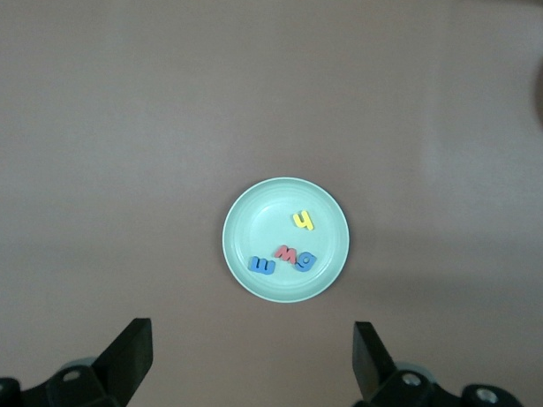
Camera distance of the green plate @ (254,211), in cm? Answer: 55.8 cm
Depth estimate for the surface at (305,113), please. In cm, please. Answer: 55.4 cm
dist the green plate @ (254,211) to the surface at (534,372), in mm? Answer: 537 mm
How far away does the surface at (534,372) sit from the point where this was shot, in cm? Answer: 55.8 cm
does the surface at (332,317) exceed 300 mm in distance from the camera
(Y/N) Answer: Y
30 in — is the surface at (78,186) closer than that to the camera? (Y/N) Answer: Y
